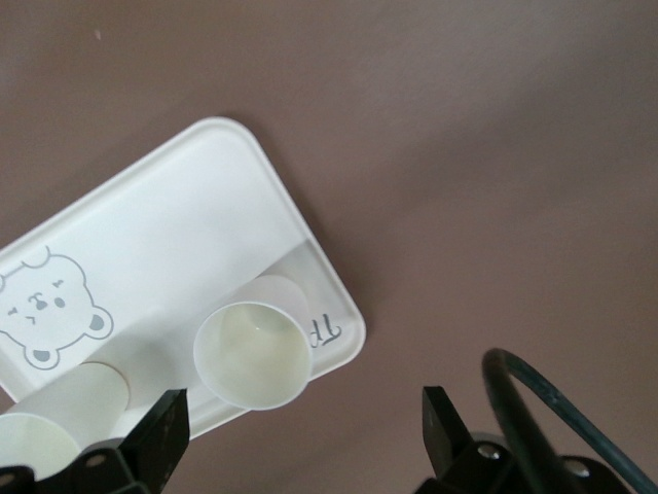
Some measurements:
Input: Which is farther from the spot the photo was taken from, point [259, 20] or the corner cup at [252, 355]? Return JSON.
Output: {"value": "corner cup at [252, 355]"}
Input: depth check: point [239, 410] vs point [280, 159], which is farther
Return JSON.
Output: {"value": "point [239, 410]"}
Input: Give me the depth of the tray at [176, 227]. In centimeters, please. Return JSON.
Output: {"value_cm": 31.4}
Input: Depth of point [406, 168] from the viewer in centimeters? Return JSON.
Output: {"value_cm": 30.0}
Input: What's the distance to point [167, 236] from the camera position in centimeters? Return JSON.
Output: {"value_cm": 31.6}
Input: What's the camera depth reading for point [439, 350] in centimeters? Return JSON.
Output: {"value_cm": 33.7}
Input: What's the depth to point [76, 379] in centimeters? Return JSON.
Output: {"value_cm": 31.4}
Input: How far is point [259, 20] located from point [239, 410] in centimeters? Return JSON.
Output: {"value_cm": 31.4}
